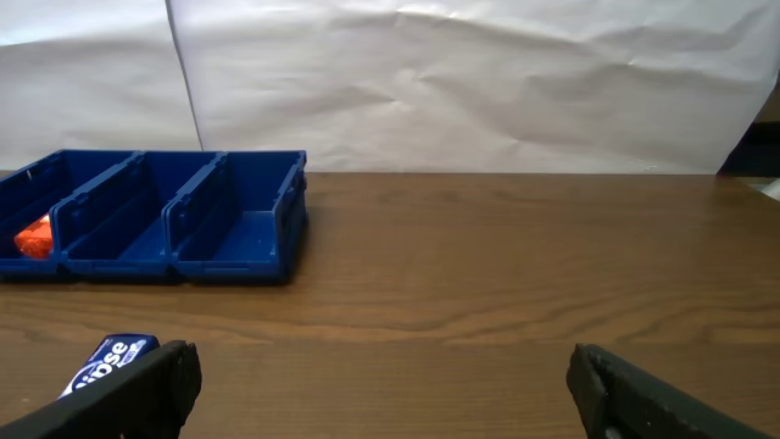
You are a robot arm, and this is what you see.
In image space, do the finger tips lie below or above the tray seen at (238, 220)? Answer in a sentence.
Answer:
The finger tips appear below the tray seen at (238, 220) in the picture.
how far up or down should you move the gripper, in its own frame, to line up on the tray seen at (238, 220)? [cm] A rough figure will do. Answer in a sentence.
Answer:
It's 15 cm down in the gripper's frame.
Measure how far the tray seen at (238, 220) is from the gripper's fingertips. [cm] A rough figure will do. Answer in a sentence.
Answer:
Distance is 43 cm.
